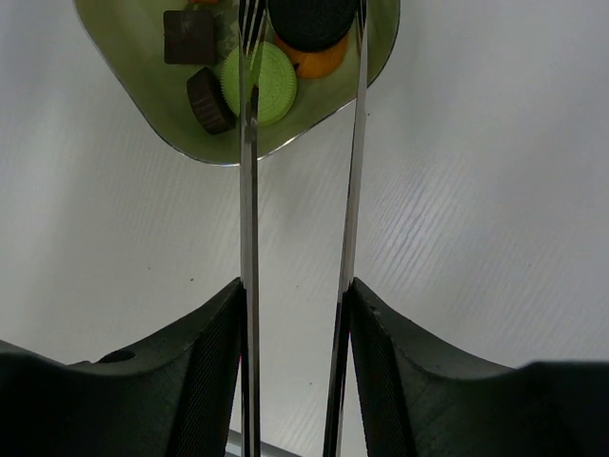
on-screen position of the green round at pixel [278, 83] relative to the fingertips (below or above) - above
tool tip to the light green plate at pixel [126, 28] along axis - 13.2 cm
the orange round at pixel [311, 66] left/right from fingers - right by 0.8 cm
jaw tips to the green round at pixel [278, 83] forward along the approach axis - 11.2 cm
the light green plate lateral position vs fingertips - left by 9.2 cm
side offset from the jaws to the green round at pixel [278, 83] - left by 1.0 cm
